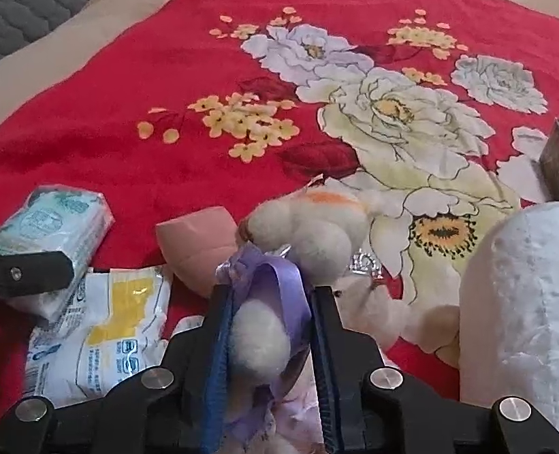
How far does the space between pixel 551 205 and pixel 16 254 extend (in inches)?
8.90

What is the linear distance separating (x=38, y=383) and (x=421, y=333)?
0.17m

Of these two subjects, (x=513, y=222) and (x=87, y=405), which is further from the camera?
(x=513, y=222)

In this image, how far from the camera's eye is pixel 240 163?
279 mm

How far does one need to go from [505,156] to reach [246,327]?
0.877 feet

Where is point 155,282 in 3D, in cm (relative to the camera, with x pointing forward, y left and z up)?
(19.8, 6.0, -2.8)

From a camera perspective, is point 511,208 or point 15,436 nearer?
point 15,436

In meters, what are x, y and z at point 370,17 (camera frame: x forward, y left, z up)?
(0.491, -0.120, 0.271)

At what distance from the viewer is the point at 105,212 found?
0.702 ft

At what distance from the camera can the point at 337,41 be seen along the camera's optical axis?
1.460 feet

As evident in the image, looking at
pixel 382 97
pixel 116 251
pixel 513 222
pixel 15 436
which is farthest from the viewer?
pixel 382 97

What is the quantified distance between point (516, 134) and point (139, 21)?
0.48 meters

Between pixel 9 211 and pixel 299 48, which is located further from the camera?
pixel 299 48

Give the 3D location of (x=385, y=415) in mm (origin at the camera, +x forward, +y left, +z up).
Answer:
(75, -20, -37)

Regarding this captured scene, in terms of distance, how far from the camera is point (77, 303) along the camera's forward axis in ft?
0.60

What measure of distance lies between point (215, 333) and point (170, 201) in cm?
16.9

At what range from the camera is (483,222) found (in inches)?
9.13

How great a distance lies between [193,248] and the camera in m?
0.20

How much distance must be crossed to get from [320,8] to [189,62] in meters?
0.23

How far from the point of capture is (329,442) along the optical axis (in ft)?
0.24

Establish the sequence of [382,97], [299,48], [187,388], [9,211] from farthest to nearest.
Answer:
[299,48] > [382,97] > [9,211] > [187,388]

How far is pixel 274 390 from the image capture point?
4.43 inches

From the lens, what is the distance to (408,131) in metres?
0.31
